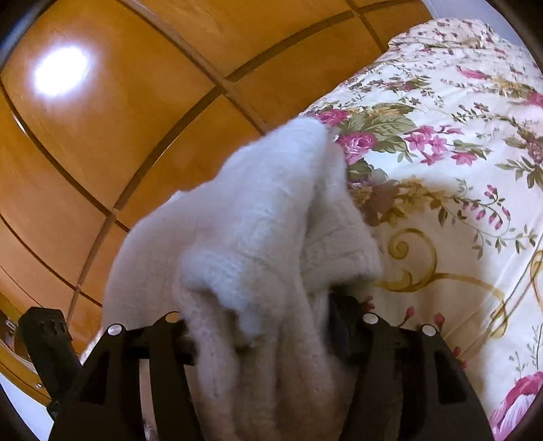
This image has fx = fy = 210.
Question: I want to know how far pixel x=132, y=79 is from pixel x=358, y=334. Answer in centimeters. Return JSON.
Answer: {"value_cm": 48.7}

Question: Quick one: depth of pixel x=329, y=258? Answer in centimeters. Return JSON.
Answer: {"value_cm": 9.4}

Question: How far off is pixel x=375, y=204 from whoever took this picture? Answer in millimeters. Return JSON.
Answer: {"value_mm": 130}

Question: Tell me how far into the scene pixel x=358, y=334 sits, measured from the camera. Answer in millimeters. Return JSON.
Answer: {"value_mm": 70}

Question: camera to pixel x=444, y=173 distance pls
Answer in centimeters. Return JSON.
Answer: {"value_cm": 10.2}

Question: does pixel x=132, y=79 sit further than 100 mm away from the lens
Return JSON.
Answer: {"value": true}

